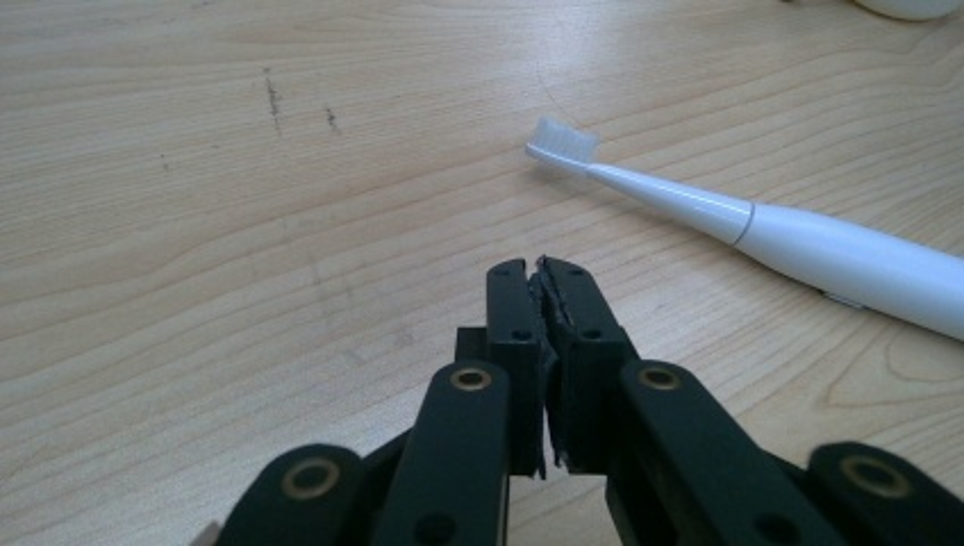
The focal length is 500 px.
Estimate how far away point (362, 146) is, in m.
0.193
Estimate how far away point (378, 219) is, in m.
0.177
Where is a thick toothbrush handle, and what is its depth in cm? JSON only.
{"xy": [871, 267], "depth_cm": 15.8}
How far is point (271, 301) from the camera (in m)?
0.158
